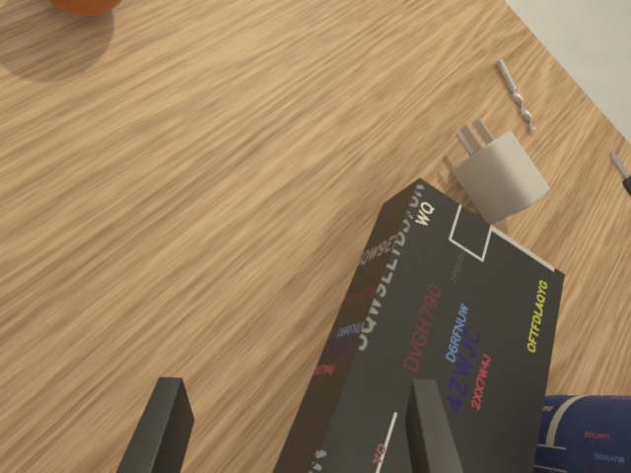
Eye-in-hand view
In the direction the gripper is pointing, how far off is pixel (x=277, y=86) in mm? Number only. 181
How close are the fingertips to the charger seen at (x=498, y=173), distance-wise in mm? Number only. 192
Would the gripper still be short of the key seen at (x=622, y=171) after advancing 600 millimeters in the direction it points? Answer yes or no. no
